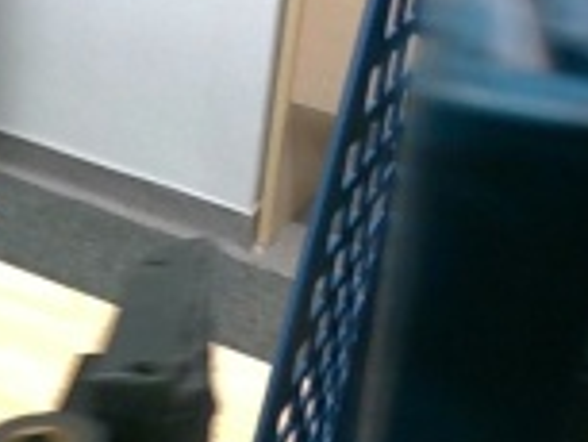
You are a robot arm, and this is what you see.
> Depth reading at pixel (336, 5)?
A. 1.6 ft
B. 2.8 ft
C. 4.8 ft
C
> Is it more than 2.7 ft from the camera to pixel (247, 36)?
A. No
B. Yes
B
> Say how much deeper pixel (63, 278) sits than pixel (51, 393).
A. 2.5 ft
B. 3.6 ft
C. 5.2 ft
B
> Pixel (109, 5) to pixel (336, 5), how far?
A. 1.5 ft
B. 0.2 ft
C. 0.7 ft
D. 0.4 ft
A
> Please tell me the depth of pixel (109, 5) as seen from the camera.
A. 5.2 ft
B. 0.5 ft
C. 1.1 ft
D. 2.4 ft
A
> What is the true 3D distance from pixel (5, 48) to pixel (51, 393)?
A. 7.7 ft
B. 4.8 ft
C. 12.6 ft
B
> distance camera pixel (5, 48)
A. 23.2 ft
B. 5.7 ft
C. 11.5 ft
B
> Has pixel (197, 71) got more than 3 ft of space between it and the camera?
A. Yes
B. No
A
